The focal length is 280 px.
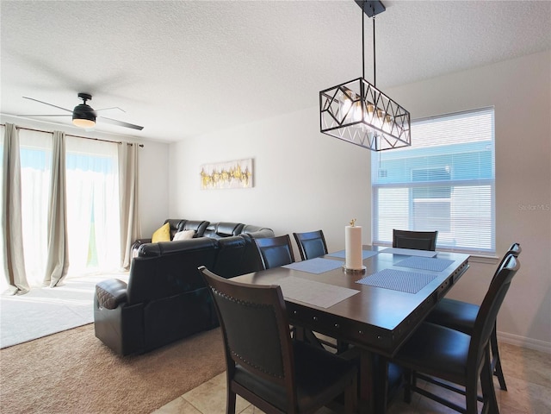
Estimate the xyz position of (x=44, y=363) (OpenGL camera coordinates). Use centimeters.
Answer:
(-186, -125, -224)

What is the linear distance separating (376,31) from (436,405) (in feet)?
8.50

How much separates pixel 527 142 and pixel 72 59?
412 centimetres

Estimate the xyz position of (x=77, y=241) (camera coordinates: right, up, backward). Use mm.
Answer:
(-3362, -579, -4754)

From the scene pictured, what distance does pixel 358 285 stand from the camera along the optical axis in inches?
58.7

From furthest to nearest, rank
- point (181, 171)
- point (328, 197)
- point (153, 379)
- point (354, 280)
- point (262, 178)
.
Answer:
1. point (181, 171)
2. point (262, 178)
3. point (328, 197)
4. point (153, 379)
5. point (354, 280)

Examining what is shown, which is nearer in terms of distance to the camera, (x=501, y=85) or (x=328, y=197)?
(x=501, y=85)

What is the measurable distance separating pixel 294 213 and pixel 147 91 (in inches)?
94.5

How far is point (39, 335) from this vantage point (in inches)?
107

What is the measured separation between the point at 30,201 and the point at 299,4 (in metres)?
4.74

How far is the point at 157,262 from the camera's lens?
88.0 inches

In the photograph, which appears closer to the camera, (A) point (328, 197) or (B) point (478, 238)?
(B) point (478, 238)

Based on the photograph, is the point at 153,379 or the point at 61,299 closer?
the point at 153,379

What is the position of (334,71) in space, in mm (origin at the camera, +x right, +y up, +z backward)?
(579, 1331, -2742)

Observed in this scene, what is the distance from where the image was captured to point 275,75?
9.33 feet

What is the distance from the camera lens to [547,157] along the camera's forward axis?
237 centimetres

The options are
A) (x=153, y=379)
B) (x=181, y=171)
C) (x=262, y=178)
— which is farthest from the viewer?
(x=181, y=171)

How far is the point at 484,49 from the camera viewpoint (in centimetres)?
236

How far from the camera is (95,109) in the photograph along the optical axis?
382cm

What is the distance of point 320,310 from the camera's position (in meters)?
1.15

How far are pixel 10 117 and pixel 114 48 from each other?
10.2 feet

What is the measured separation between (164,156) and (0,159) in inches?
103

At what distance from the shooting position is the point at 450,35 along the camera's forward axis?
7.11 ft
